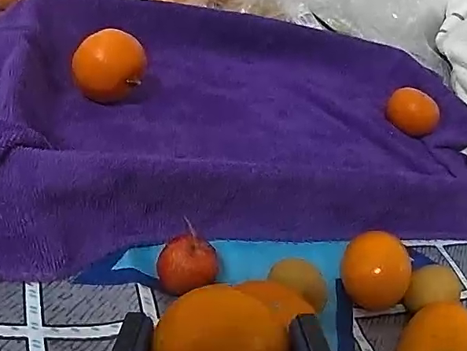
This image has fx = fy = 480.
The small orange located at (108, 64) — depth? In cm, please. 24.7
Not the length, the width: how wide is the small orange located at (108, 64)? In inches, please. 1.6
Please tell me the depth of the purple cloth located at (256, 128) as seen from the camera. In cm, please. 29.2
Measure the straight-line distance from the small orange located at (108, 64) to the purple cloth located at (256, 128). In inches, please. 3.9
